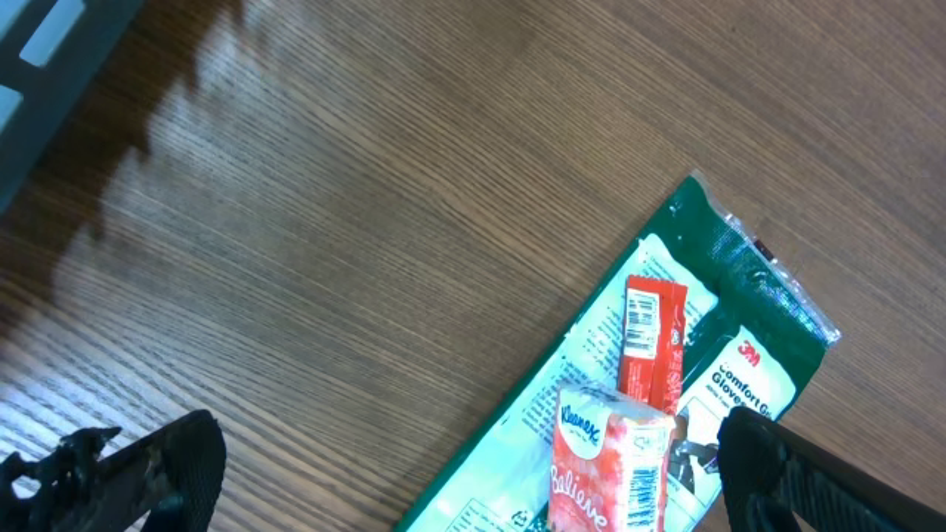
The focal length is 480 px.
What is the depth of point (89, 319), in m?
0.202
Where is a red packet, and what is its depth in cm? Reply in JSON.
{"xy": [655, 322], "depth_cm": 23.0}
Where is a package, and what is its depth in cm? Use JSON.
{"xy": [612, 430], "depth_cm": 18.9}
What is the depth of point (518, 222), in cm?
23.9
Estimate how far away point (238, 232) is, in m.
0.213
